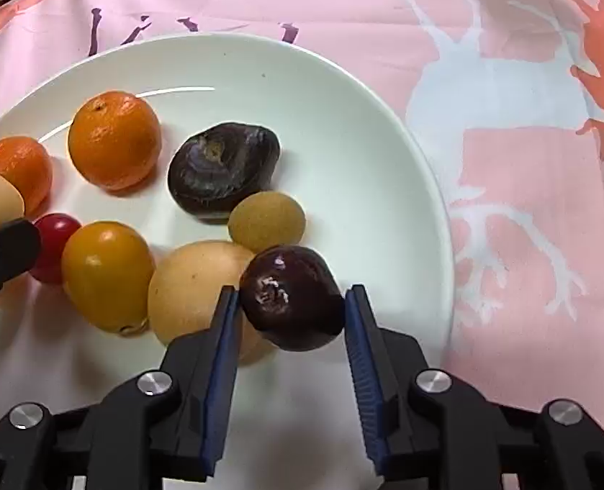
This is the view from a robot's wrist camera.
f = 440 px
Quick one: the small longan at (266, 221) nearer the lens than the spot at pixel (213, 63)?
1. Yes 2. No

1.

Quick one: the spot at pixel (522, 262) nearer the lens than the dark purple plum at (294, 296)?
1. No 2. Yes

1.

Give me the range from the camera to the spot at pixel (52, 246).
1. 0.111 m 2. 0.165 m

2.

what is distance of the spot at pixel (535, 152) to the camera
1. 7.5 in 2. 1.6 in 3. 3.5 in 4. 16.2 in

1.

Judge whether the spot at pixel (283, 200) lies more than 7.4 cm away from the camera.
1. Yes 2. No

1.

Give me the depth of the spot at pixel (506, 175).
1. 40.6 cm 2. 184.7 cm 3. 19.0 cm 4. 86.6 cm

3.

